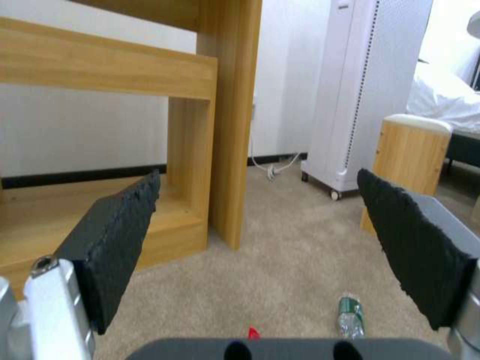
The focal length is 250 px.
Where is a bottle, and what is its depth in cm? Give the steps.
Location: (350, 317)
Endpoints: (337, 318), (363, 315)
Size in the image = √((363 − 337)² + (318 − 315)²) = 26 px
Actual size ≈ 7.4 cm
Distance = focal length × actual size / size in the image = 250 × 7.4 / 26 = 71.2 cm
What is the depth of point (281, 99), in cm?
183.4
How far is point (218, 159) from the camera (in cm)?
94.0
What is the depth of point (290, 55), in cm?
177.6
